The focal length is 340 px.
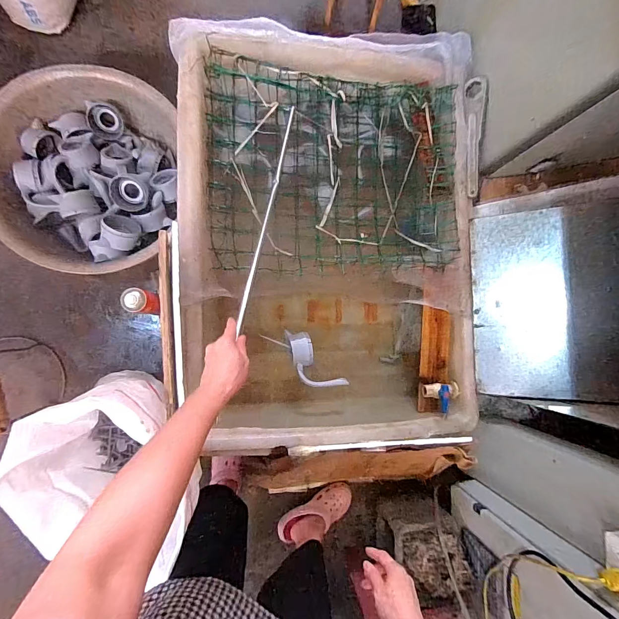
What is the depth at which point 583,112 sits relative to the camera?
0.74 metres

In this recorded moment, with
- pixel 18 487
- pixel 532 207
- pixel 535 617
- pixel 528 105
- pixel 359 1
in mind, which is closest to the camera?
pixel 18 487

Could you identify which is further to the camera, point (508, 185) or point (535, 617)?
point (508, 185)

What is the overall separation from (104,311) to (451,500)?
1.19m

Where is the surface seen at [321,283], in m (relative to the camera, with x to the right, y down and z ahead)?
(0.038, -0.081, 1.068)

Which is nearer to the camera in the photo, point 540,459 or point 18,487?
point 18,487

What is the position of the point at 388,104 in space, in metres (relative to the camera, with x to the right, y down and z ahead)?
(0.232, -0.599, 0.990)

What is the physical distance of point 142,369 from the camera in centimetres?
107.0

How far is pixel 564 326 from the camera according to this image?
90.6 cm

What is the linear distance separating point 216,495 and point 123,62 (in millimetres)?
1407

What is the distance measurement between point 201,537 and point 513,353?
3.290ft

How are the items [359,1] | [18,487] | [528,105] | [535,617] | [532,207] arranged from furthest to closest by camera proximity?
[359,1] → [532,207] → [528,105] → [535,617] → [18,487]

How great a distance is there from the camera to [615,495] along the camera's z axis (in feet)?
2.15

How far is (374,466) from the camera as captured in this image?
1.04 meters

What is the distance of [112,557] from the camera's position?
284 millimetres

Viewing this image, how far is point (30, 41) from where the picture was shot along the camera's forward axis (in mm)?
1036

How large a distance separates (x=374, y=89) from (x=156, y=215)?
2.391ft

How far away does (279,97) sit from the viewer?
0.95 meters

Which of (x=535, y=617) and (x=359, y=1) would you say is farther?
(x=359, y=1)

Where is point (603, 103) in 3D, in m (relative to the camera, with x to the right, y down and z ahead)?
(0.624, -0.438, 0.719)

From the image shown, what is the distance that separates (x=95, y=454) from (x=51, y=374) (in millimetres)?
301

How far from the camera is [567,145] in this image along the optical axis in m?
0.83

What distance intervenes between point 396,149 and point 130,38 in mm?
949
